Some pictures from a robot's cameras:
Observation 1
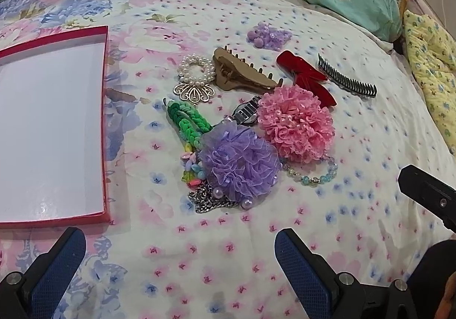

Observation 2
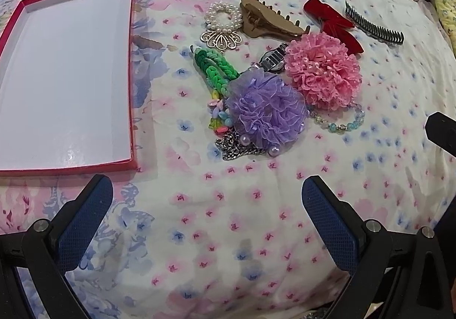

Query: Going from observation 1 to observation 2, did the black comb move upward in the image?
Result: Yes.
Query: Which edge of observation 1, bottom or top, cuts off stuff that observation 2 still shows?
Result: Bottom.
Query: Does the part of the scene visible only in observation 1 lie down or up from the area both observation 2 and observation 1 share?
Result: Up.
